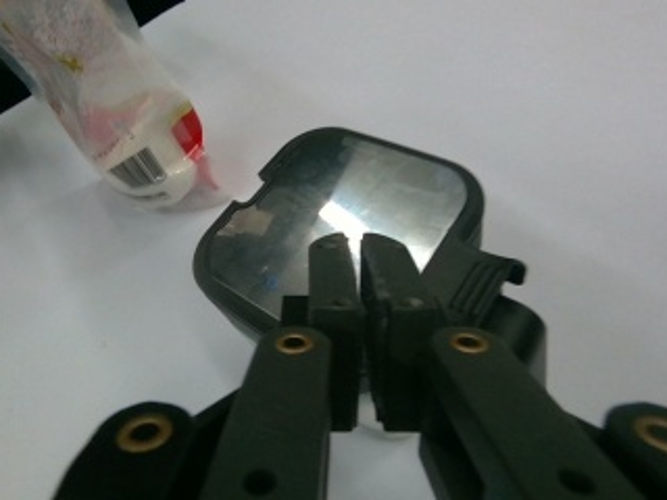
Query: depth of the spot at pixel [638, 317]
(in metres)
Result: about 0.182 metres
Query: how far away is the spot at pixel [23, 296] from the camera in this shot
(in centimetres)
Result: about 28.9 centimetres
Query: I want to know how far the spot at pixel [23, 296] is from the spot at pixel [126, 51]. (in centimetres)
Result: about 18.2 centimetres
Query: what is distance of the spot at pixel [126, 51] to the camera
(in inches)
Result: about 8.3 inches
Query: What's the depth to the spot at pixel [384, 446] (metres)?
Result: about 0.179 metres
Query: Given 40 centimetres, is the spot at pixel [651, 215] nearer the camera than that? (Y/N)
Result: Y
